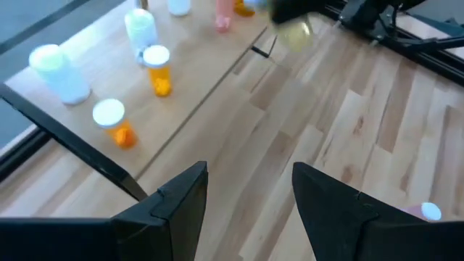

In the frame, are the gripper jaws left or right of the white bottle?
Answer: right
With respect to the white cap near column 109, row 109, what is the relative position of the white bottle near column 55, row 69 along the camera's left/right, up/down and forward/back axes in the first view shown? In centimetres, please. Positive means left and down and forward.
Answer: (+6.6, -4.2, +2.2)
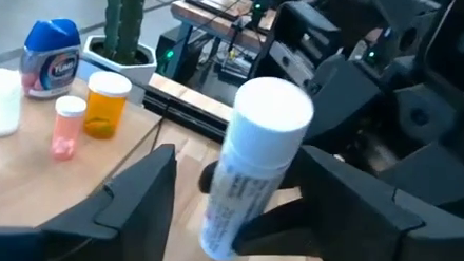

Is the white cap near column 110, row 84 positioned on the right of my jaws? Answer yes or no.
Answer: No.
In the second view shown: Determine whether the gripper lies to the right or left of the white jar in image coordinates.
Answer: right
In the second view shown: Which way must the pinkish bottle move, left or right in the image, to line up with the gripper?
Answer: right
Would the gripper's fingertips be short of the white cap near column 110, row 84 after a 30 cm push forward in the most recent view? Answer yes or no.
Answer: No.
